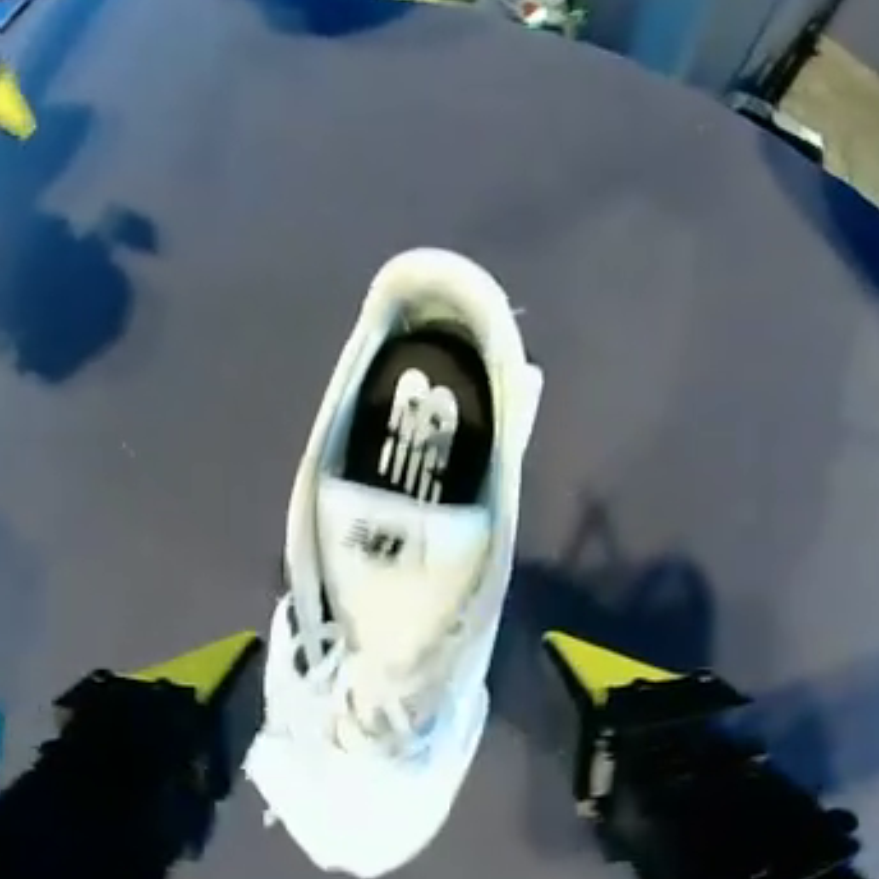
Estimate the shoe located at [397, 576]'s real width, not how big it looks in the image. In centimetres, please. 7.7 cm
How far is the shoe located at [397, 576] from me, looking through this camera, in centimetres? 17.0 cm
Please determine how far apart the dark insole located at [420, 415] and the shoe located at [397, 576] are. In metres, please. 0.086 m
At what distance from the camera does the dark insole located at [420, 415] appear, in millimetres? 237 mm
